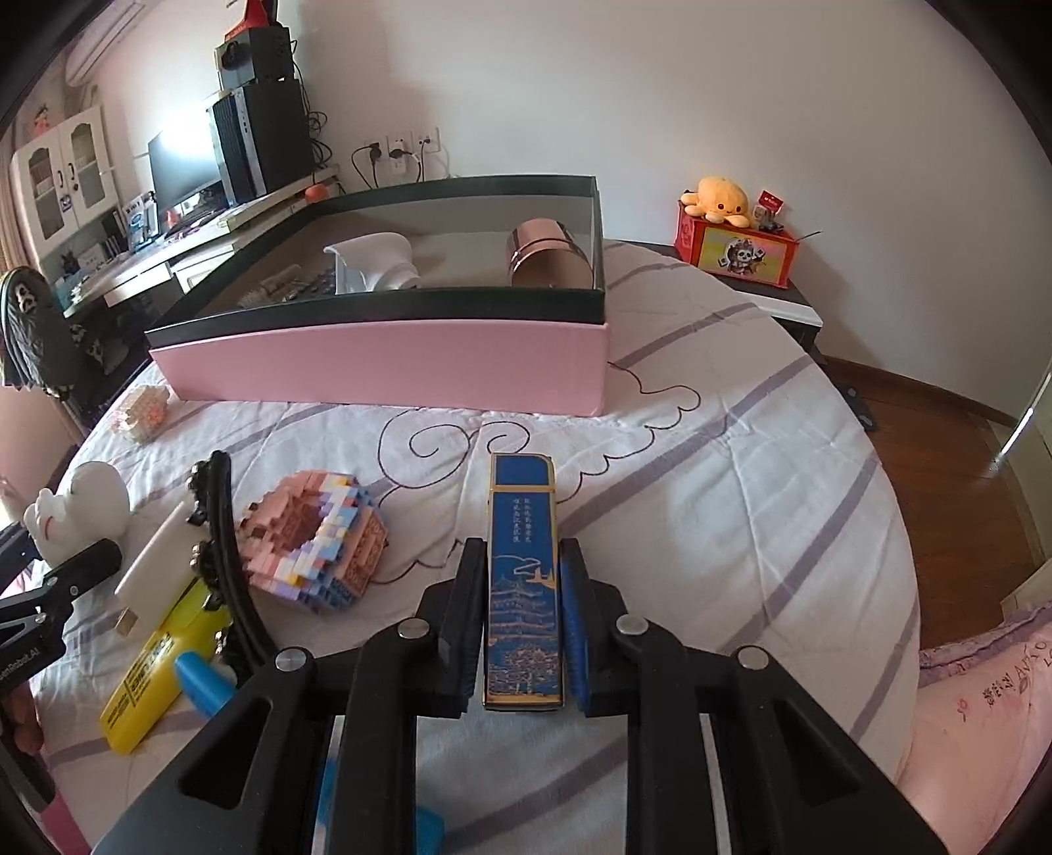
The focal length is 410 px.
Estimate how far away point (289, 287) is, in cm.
26.8
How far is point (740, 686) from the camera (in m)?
0.056
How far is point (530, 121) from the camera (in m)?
0.874
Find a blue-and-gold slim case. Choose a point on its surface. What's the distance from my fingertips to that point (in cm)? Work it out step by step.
Where the fingertips would meet: at (521, 562), depth ≈ 12.9 cm
Blue-and-gold slim case: at (524, 580), depth ≈ 9.9 cm
Forward = object depth − fingertip depth = 9.9 − 12.9 = -3.0 cm
Right of the fingertips ≈ 0.0 cm
Down from the fingertips ≈ -0.4 cm
Total distance = √(forward² + right² + down²) = √((-3.0)² + 0.0² + (-0.4)²) = 3.0 cm
